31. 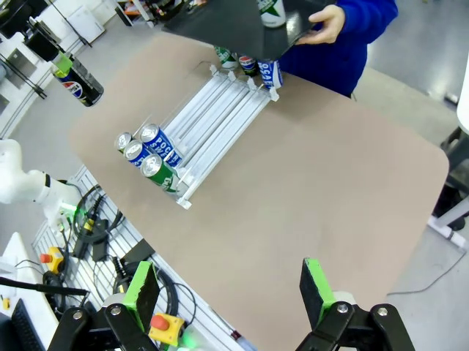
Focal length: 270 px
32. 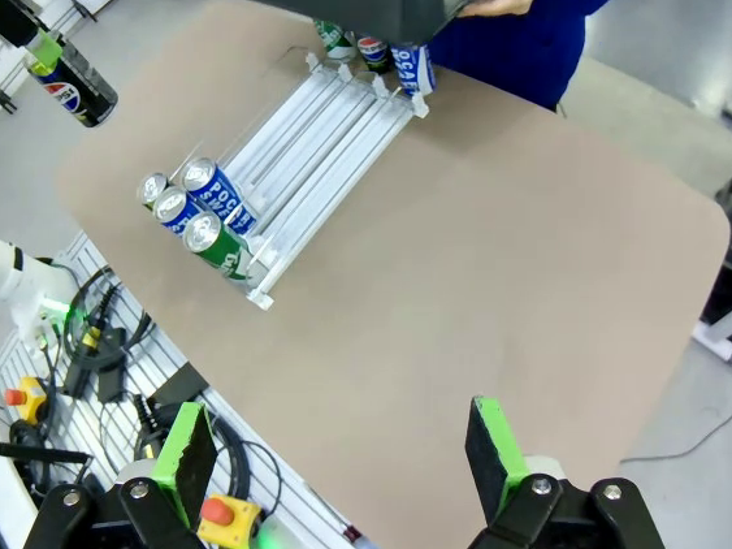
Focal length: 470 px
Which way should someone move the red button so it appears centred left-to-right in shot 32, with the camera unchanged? Right.
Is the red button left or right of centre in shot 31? Left.
